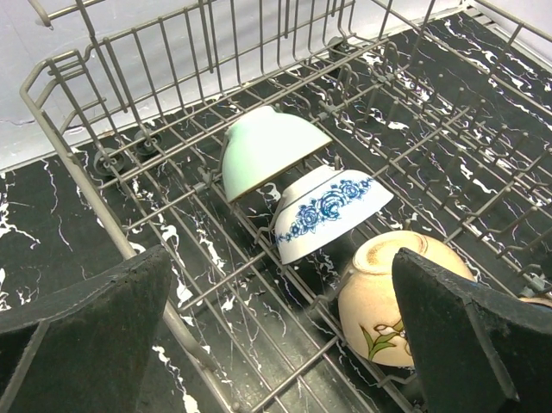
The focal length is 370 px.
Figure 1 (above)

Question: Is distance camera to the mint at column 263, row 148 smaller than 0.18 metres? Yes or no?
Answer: No

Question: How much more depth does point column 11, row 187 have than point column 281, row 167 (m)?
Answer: 0.14 metres

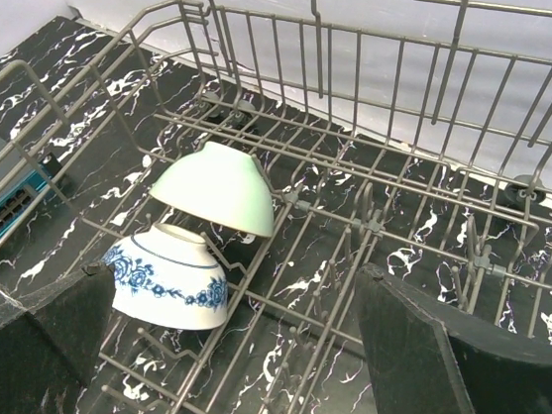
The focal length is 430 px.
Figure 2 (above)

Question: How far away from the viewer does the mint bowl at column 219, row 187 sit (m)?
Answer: 0.35 metres

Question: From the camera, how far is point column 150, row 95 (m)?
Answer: 0.62 metres

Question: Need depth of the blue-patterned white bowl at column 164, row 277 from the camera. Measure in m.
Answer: 0.31 metres

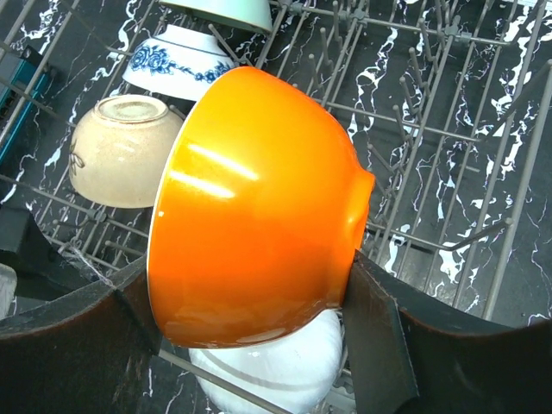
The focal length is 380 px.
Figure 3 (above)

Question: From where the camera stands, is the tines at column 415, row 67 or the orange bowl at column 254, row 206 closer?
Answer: The orange bowl

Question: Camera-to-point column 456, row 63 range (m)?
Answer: 0.41 metres

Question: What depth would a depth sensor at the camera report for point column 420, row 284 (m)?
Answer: 0.36 metres

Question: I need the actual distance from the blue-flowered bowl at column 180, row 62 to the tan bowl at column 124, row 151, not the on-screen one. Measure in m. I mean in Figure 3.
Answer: 0.09 metres

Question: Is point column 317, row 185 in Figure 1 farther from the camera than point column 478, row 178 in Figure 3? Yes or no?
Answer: No

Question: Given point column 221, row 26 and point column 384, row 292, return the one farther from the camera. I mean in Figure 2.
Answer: Point column 221, row 26

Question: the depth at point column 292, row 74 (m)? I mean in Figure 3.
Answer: 0.44 metres

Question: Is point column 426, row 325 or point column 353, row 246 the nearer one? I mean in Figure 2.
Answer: Point column 426, row 325

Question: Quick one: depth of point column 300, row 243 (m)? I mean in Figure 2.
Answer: 0.46 metres

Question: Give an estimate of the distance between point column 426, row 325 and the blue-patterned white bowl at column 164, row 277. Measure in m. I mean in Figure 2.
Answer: 0.25 metres

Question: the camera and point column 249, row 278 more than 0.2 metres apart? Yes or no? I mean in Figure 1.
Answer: Yes

